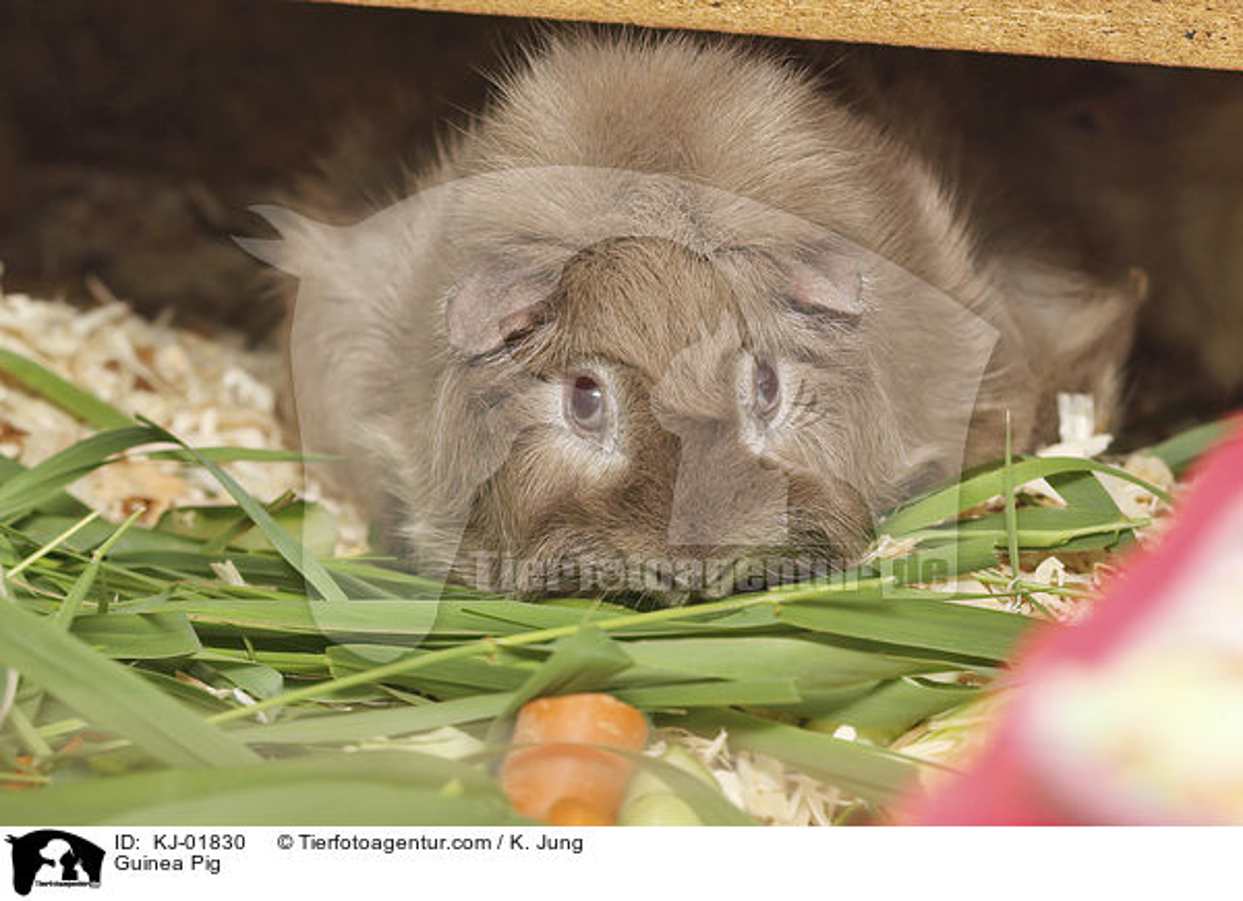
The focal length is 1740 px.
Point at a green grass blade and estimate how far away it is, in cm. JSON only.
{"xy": [268, 527], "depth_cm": 27.8}
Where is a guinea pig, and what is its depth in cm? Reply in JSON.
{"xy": [668, 326], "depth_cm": 25.6}
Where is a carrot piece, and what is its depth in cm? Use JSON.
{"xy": [572, 763], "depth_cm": 23.2}
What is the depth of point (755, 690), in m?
0.242
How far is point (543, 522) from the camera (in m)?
0.267
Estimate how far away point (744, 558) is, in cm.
25.8
